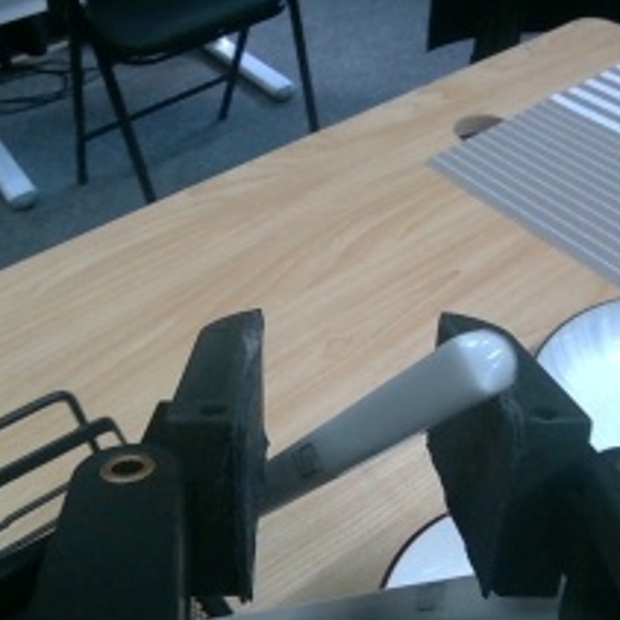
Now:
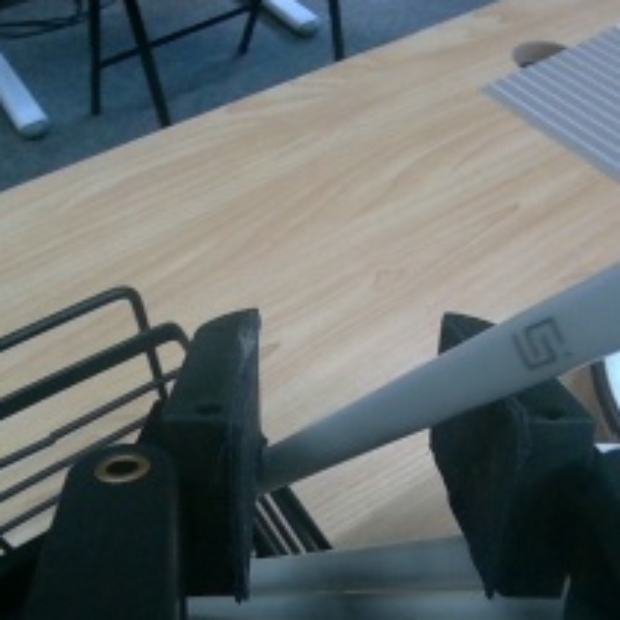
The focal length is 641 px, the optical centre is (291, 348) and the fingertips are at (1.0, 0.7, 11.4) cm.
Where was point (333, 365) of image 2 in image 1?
[285, 431]
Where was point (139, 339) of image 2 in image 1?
[77, 433]
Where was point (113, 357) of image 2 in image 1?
[63, 445]
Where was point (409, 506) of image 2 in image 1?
[356, 562]
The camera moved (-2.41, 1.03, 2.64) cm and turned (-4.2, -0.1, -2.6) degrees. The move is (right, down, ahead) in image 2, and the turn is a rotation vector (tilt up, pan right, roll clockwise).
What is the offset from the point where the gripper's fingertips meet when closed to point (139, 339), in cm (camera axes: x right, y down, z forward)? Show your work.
Same point in image 1: (77, 433)
Lens distortion: small
Corrected for the turn = (77, 433) rotated by (4.2, 0.1, 2.6) degrees = (77, 376)
Parallax in x = 77 - 139 = -62 px
Pixels from centre = 77 - 291 = -214 px
Depth = (focal length * move right - pixels from centre * move ahead) / parallax = (641 * (-2.41) - (-214) * 2.64) / (-62) = (-1544.81 - (-564.96)) / (-62) = -979.85 / (-62) = 15.8 cm
Right of the camera = (x - centre x) * depth / focal length = (139 - 291) * 15.8 / 641 = -3.7 cm
Down from the camera = (y - centre y) * depth / focal length = (339 - 348) * 15.8 / 641 = -0.2 cm
From the fingertips = (right, down, depth) - fingertips = (-3.7, -0.2, 15.8) - (1.0, 0.7, 11.4) = (-4.7, -0.9, 4.4) cm
Is that point where the fingertips would close? no
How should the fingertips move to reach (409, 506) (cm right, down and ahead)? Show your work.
Same point in image 1: (356, 562)
Lens distortion: small
Corrected for the turn = (356, 562) rotated by (4.2, 0.1, 2.6) degrees = (347, 514)
Parallax in x = 347 - 409 = -62 px
Pixels from centre = 347 - 291 = 56 px
Depth = (focal length * move right - pixels from centre * move ahead) / parallax = (641 * (-2.41) - 56 * 2.64) / (-62) = (-1544.81 - 147.84) / (-62) = -1692.65 / (-62) = 27.3 cm
Right of the camera = (x - centre x) * depth / focal length = (409 - 291) * 27.3 / 641 = 5.0 cm
Down from the camera = (y - centre y) * depth / focal length = (506 - 348) * 27.3 / 641 = 6.7 cm
From the fingertips = (right, down, depth) - fingertips = (5.0, 6.7, 27.3) - (1.0, 0.7, 11.4) = (4.0, 6.0, 15.9) cm
Is that point where the fingertips would close? no
